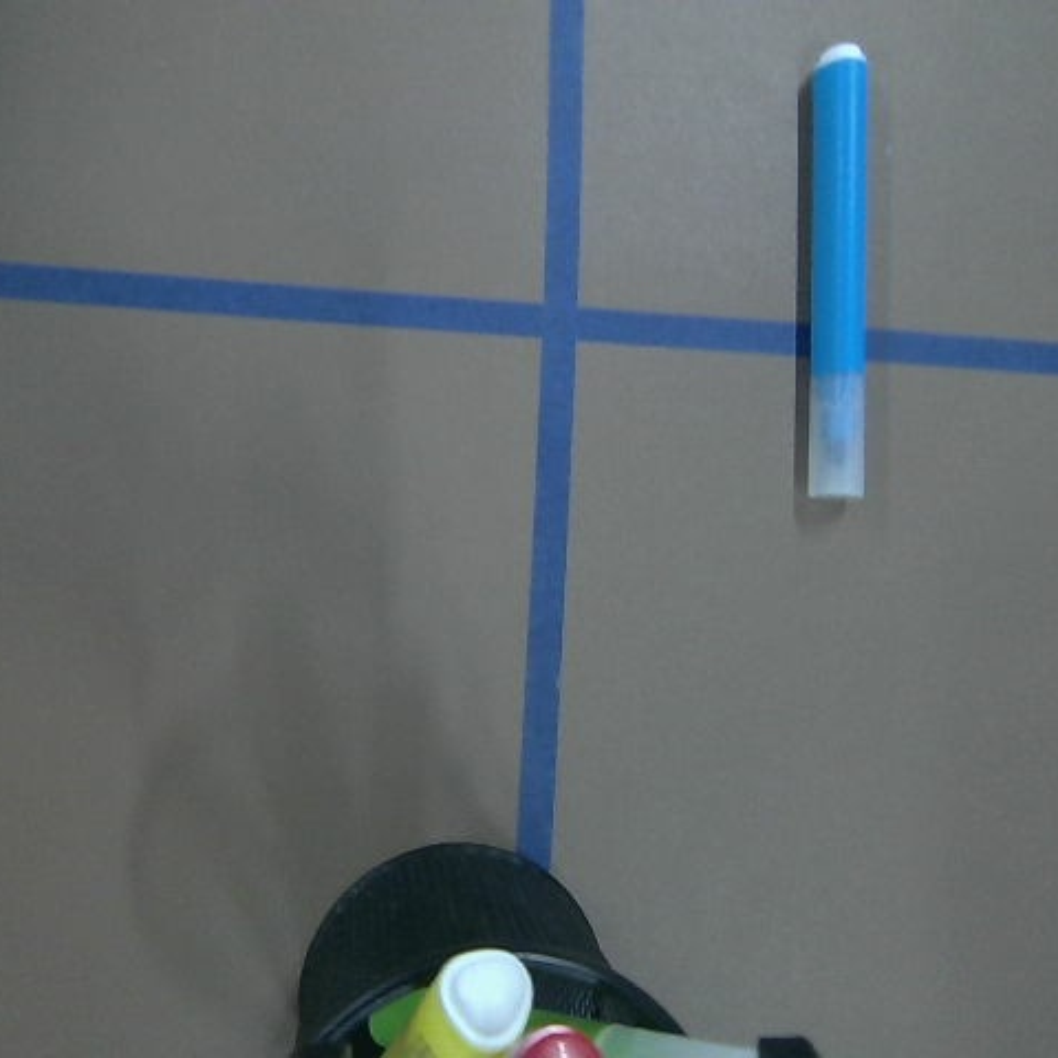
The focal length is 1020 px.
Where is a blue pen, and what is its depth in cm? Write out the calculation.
Pixel: (843, 71)
Opposite edges: (837, 497), (840, 45)
Apparent size = sqrt((840 - 837)^2 + (497 - 45)^2) = 452 px
True size: about 12.9 cm
Distance = focal length * true size / apparent size = 1020 * 12.9 / 452 = 29.1 cm
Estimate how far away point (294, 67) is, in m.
0.284
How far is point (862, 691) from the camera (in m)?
0.291
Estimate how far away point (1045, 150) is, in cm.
30.6
